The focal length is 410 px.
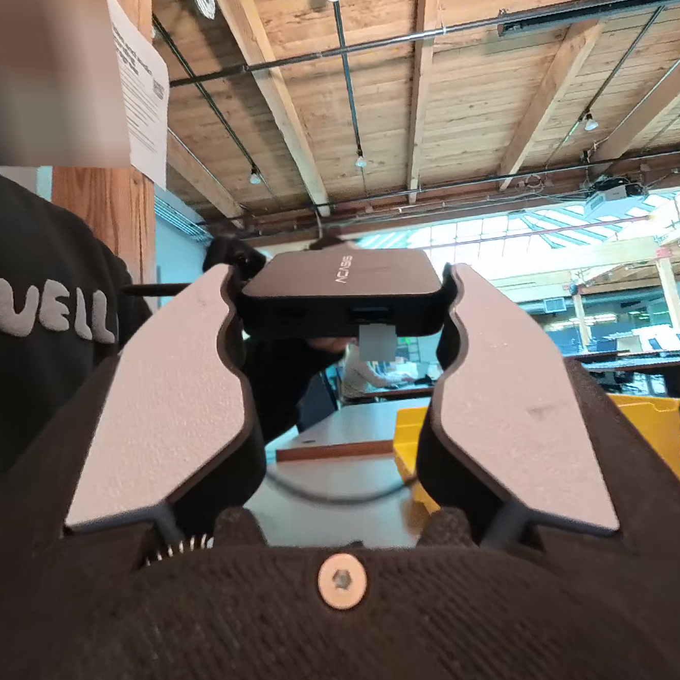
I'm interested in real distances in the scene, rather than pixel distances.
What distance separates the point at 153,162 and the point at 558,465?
1290mm

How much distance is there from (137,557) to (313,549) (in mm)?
24

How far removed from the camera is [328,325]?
0.387ft

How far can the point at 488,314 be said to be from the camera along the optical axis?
10.2cm

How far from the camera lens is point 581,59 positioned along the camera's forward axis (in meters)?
2.983

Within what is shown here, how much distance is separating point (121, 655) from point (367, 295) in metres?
0.085

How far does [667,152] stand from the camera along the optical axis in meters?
4.630

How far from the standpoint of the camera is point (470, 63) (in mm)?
3296

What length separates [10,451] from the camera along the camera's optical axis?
0.950 feet

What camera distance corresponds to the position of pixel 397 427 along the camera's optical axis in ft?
2.145

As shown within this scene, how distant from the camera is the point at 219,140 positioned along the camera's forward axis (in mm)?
4100

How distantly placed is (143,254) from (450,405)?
111.5cm

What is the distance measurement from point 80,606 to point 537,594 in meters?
0.056

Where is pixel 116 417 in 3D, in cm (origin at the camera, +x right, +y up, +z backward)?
(-4.1, -1.4, -7.8)

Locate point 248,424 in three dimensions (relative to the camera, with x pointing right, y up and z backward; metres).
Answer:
(-0.016, -0.014, -0.077)

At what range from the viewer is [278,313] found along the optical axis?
0.386 feet

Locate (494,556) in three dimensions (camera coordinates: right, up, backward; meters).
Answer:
(0.020, -0.027, -0.056)
